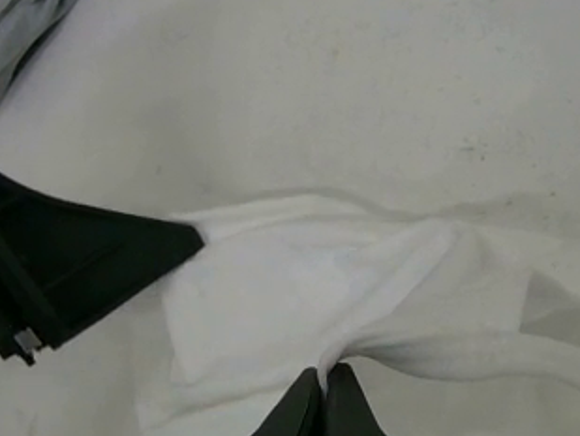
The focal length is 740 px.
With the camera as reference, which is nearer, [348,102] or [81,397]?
[348,102]

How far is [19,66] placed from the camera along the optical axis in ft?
2.13

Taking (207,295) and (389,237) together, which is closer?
(389,237)

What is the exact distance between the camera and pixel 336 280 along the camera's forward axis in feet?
1.08

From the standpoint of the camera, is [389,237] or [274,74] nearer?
[389,237]

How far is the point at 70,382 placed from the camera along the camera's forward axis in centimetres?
49.4

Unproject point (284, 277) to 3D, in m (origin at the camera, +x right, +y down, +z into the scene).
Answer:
(-0.002, 0.028, 0.352)

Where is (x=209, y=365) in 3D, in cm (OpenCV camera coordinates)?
(-4.0, 7.4, 37.0)

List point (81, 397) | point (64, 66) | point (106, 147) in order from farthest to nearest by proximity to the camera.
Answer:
point (64, 66), point (106, 147), point (81, 397)

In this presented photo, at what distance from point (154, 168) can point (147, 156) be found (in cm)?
1.4

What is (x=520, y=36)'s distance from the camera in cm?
30.5

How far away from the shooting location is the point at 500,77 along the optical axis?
30.8 centimetres

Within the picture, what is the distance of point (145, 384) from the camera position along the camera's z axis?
429mm

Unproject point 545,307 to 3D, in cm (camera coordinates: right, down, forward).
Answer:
(8.8, 3.1, 24.7)

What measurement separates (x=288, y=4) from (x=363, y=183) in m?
0.13

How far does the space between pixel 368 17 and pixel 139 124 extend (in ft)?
0.63

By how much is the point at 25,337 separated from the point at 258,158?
0.517ft

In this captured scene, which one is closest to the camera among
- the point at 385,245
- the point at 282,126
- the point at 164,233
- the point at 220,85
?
the point at 385,245

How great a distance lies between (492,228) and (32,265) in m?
0.19

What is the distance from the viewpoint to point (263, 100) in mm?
414

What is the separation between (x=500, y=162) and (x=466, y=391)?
0.09 m

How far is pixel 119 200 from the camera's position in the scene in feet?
1.64

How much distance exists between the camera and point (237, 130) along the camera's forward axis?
0.42m
